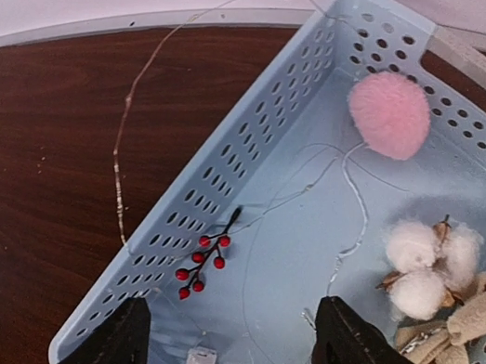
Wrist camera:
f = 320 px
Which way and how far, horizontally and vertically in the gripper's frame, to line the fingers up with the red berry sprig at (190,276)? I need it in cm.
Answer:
In the gripper frame, pointing the fingers straight at the red berry sprig at (190,276) calls for a shift of 3 cm left and 8 cm down.
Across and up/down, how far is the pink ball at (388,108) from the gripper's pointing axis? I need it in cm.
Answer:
In the tool frame, pointing the fingers straight at the pink ball at (388,108) calls for a shift of 10 cm right and 4 cm up.
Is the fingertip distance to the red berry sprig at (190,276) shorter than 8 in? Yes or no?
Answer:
yes
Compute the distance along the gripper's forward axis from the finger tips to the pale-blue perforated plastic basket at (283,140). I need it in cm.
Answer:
15 cm along the approach axis.
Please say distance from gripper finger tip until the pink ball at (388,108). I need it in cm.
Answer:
The fingertips are 15 cm from the pink ball at (388,108).
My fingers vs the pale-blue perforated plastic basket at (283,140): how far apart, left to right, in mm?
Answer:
From here, 39 mm right.
